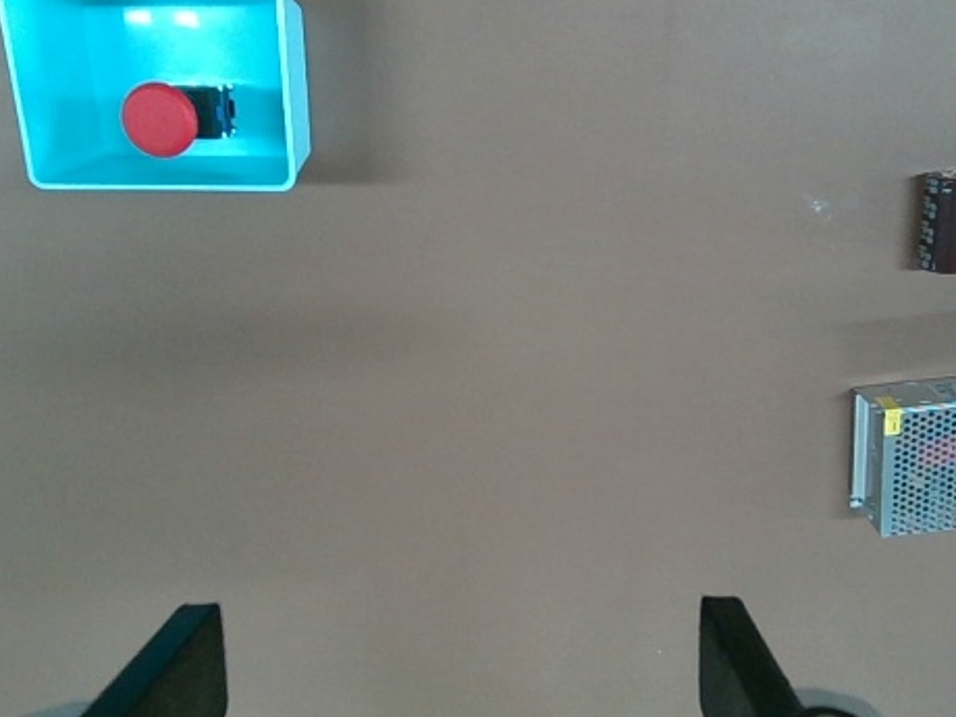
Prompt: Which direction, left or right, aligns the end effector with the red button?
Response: left

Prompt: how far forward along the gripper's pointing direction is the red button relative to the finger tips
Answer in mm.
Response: 258

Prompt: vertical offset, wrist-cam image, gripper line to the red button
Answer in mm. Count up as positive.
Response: +145

